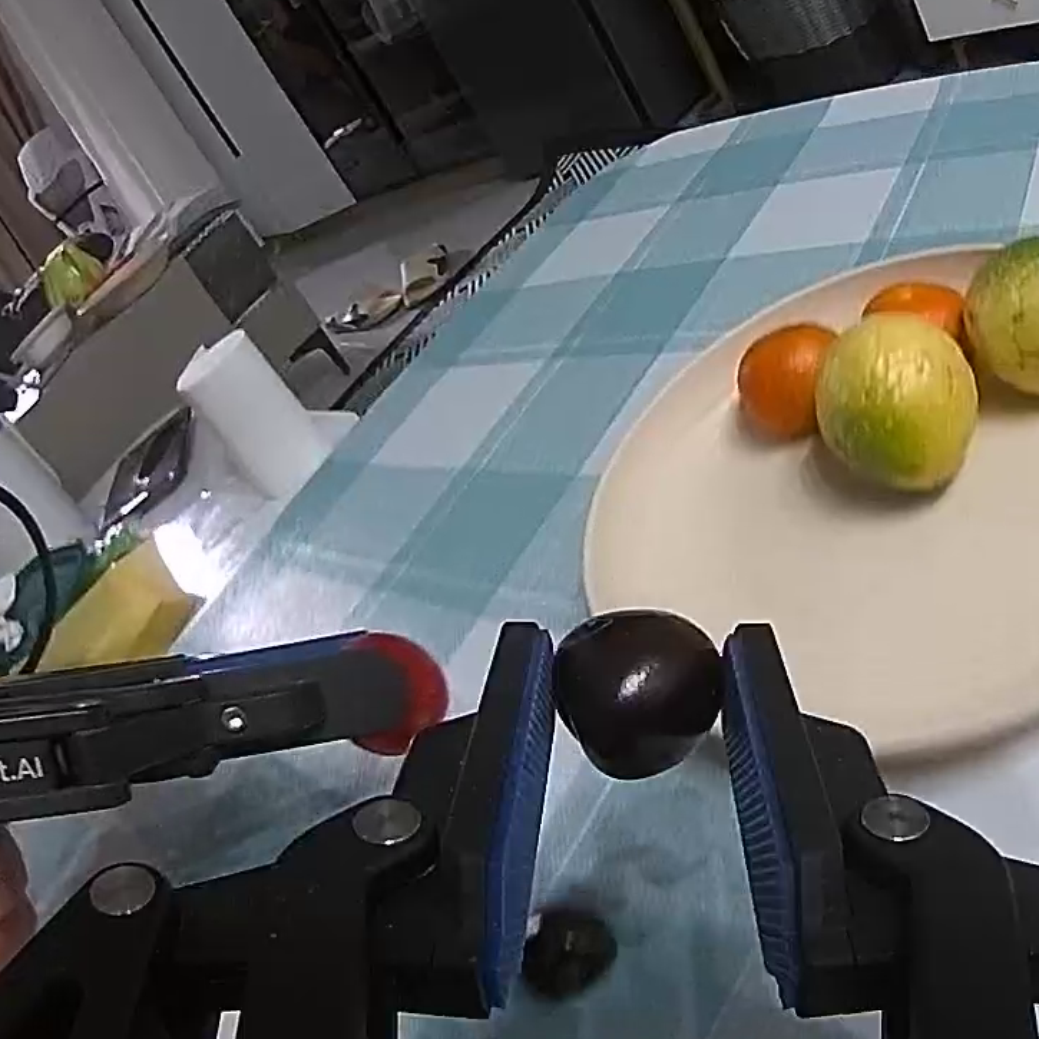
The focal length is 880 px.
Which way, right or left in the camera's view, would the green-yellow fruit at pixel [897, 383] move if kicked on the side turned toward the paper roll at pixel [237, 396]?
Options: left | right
right
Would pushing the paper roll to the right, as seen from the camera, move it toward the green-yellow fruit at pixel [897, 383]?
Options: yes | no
yes
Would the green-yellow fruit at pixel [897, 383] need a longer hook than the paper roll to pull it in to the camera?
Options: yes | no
no
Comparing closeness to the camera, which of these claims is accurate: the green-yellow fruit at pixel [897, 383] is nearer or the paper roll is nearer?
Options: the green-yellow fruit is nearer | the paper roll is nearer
the green-yellow fruit is nearer
